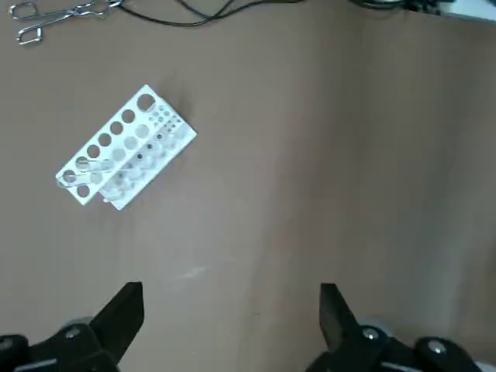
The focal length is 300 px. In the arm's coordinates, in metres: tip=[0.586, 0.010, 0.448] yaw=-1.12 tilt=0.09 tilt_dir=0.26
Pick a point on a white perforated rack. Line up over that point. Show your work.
White perforated rack: at (145, 135)
Where the gripper would land: (245, 206)
Gap right in the image: about -0.163 m
Gap up in the image: about 0.129 m
Image right, in the arm's axes = (cos(yaw), sin(yaw)) = (cos(-1.12), sin(-1.12)) = (0.436, -0.900)
Image up, in the arm's axes = (-sin(yaw), cos(yaw)) = (0.900, 0.436)
Move = gap right * image right + gap up * image up = -0.163 * (0.436, -0.900) + 0.129 * (0.900, 0.436) = (0.045, 0.203) m
Goal = tip + move = (0.586, 0.010) + (0.045, 0.203) = (0.631, 0.213) m
Length of the move = sqrt(0.045^2 + 0.203^2) = 0.208 m
Lined up to begin with (within 0.02 m)? 0.208 >= 0.02, so no
